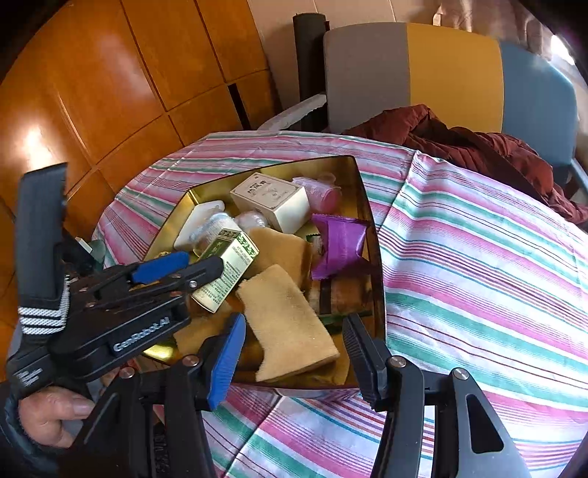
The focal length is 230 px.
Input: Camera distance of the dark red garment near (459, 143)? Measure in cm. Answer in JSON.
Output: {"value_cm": 35.9}
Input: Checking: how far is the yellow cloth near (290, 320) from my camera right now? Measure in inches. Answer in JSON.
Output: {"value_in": 5.5}
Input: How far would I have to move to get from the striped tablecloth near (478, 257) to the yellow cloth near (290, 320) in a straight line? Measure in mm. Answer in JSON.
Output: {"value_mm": 227}
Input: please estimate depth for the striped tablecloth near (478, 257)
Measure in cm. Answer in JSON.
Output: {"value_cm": 19.7}
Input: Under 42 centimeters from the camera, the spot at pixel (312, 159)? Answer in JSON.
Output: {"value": true}
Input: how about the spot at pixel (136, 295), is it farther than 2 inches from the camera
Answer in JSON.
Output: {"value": true}
